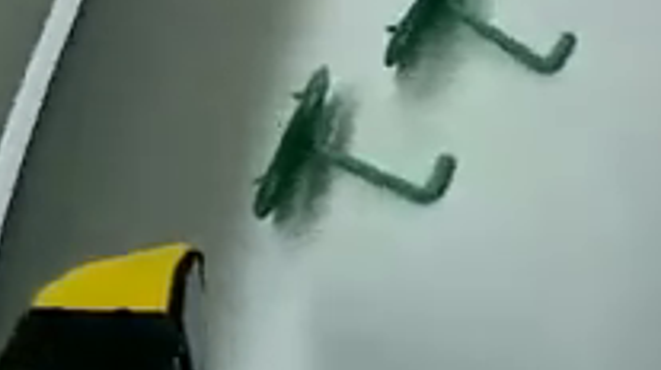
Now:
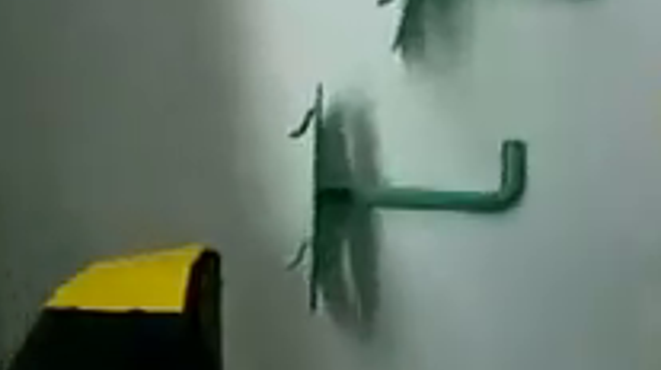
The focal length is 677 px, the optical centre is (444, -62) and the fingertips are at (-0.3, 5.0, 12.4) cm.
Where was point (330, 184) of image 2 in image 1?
[308, 140]
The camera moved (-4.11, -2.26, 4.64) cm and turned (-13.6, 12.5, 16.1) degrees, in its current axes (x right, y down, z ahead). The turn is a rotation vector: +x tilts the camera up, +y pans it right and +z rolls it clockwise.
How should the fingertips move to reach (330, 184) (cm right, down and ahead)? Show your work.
Same point in image 1: (308, 140)
Lens distortion: large, but it has little effect on this depth
With the camera's turn undone = (308, 140) rotated by (13.6, -12.5, -16.1) degrees = (199, 33)
Disparity in y = 33 - 184 = -151 px
Pixels from centre = 33 - (-62) = 95 px
Depth = (focal length * move down - pixels from centre * move ahead) / disparity = (677 * (-2.26) - 95 * 4.64) / (-151) = (-1530.02 - 440.8) / (-151) = -1970.82 / (-151) = 13.1 cm
Right of the camera ~ -2.3 cm
Down from the camera ~ 5.0 cm
From the fingertips = (right, down, depth) - fingertips = (-2.3, 5.0, 13.1) - (-0.3, 5.0, 12.4) = (-2.0, 0.0, 0.7) cm
If I closed now, would that point be between the fingertips? maybe
